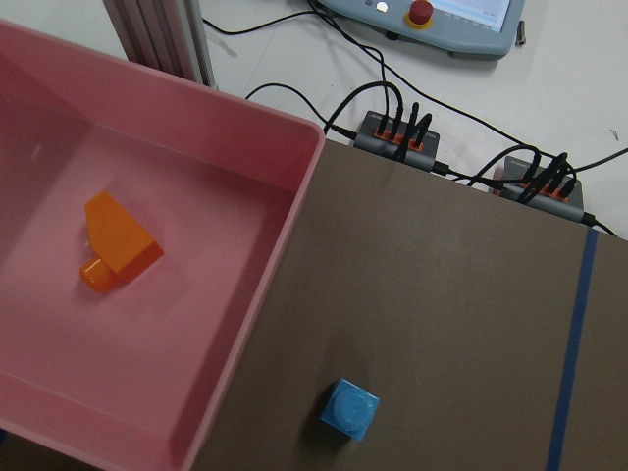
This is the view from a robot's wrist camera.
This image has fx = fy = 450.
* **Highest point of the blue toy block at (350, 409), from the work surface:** 0.06 metres
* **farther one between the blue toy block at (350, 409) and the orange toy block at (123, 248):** the orange toy block
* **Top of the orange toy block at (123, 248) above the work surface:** 0.03 metres
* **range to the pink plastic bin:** 0.34 metres
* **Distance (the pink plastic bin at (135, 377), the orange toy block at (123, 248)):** 0.10 metres
